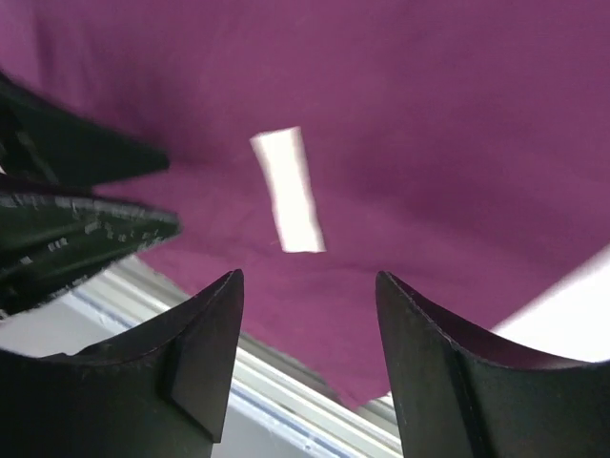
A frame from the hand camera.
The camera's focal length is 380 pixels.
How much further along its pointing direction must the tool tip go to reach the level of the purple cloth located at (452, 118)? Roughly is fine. 5 cm
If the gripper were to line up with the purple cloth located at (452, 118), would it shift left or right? Right
